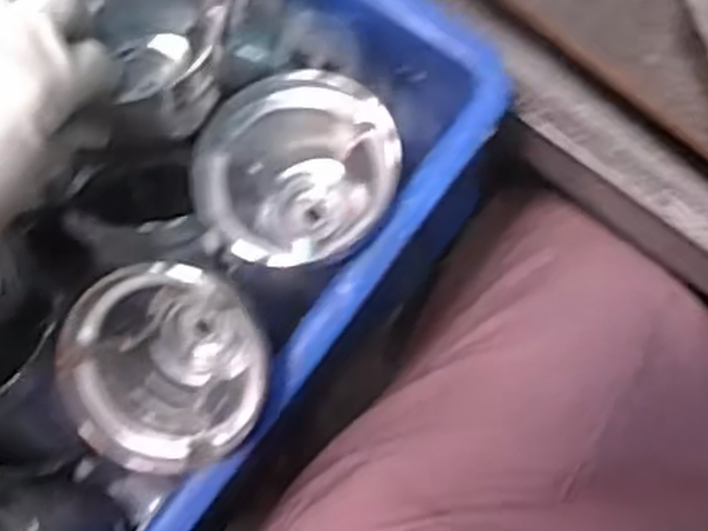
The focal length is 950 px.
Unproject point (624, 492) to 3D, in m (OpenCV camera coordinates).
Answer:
(0.165, 0.138, 0.591)

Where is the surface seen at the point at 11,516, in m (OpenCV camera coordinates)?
(-0.165, 0.121, 0.457)

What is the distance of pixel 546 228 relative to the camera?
72.1cm

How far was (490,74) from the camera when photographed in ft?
1.499

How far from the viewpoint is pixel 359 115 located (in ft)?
1.476

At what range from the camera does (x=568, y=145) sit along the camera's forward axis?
53.6cm

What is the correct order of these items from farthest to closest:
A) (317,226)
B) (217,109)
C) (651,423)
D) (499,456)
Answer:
(651,423) > (499,456) > (317,226) > (217,109)

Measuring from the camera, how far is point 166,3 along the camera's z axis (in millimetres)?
460

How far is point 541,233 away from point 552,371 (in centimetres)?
14.4

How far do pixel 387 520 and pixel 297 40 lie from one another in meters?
0.264

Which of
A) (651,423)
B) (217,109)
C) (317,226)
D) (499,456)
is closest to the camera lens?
(217,109)

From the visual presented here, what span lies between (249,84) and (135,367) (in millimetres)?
152

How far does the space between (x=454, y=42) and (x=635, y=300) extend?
271 mm

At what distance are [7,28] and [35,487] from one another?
0.241m

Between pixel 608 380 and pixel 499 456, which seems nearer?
pixel 499 456

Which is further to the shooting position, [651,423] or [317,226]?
[651,423]

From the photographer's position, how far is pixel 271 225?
0.502 meters

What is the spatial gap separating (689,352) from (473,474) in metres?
0.199

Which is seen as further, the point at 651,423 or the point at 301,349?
the point at 651,423

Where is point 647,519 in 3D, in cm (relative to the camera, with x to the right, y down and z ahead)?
(17.6, 15.3, 58.6)

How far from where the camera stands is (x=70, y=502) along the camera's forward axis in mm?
493

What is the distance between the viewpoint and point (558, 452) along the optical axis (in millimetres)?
587

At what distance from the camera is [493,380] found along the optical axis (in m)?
0.586
